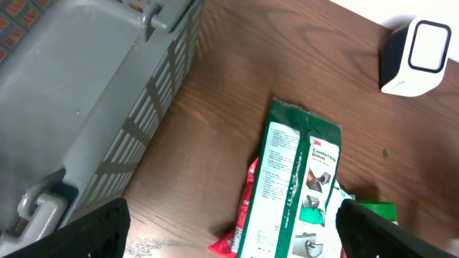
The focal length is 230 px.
**Tell me whether the green package at <284, 233> sits left of the fingers. Write 1 for yes and 0 for no.**
0

**At what distance from the camera does the green package at <284, 233> appear? Tell me briefly.**
Estimated at 13.1 in.

